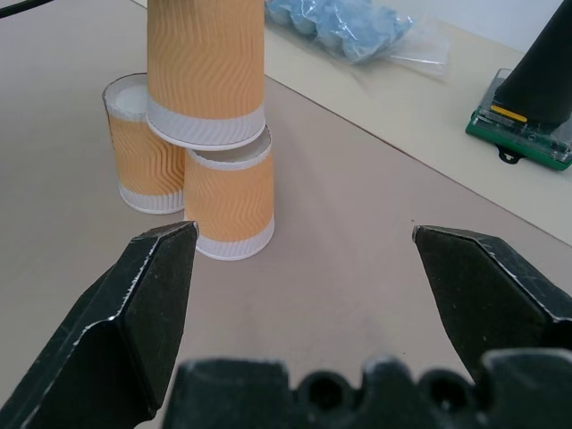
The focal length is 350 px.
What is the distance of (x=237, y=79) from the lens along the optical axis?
0.189 meters

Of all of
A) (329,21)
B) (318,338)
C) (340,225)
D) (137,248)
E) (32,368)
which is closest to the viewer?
(32,368)

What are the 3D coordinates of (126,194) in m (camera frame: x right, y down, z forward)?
(-0.124, -0.016, 0.279)

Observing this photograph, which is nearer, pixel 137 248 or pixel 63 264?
pixel 137 248

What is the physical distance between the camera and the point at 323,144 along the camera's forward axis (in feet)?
1.235

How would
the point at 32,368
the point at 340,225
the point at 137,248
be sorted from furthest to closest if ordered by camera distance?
the point at 340,225 > the point at 137,248 > the point at 32,368

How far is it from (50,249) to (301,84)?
1.120 ft

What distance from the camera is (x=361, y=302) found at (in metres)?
0.254

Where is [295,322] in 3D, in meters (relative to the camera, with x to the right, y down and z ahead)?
(0.009, 0.073, 0.238)

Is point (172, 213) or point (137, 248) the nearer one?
point (137, 248)

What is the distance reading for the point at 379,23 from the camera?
514mm

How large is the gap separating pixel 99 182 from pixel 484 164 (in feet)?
1.294

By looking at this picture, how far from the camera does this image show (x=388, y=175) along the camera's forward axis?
35.5 centimetres

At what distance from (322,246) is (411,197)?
11.4 cm

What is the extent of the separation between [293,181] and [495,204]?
20.4cm

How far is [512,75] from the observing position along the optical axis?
0.391 metres

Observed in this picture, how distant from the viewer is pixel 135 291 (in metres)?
0.062

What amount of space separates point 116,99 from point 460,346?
9.74 inches

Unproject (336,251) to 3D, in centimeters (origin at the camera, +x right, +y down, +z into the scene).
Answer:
(4.4, 3.0, 28.2)

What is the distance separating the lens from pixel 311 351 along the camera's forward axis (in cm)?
22.5

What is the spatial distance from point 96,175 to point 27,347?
0.149 meters

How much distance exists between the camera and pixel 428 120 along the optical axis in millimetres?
436

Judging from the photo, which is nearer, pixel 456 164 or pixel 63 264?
pixel 63 264
